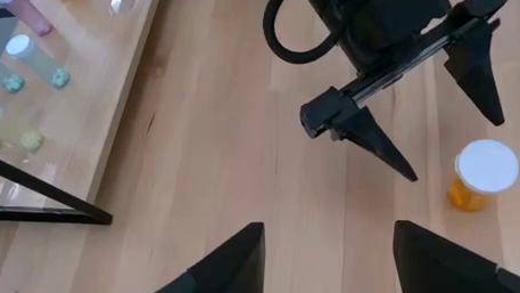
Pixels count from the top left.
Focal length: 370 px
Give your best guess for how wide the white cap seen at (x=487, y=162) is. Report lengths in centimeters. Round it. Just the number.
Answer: 4
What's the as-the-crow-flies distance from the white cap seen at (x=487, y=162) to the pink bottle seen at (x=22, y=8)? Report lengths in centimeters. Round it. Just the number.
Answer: 55
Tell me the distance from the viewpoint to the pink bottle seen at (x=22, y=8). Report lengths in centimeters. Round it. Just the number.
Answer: 44
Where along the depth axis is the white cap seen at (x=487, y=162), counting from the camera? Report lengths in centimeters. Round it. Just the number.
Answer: 29
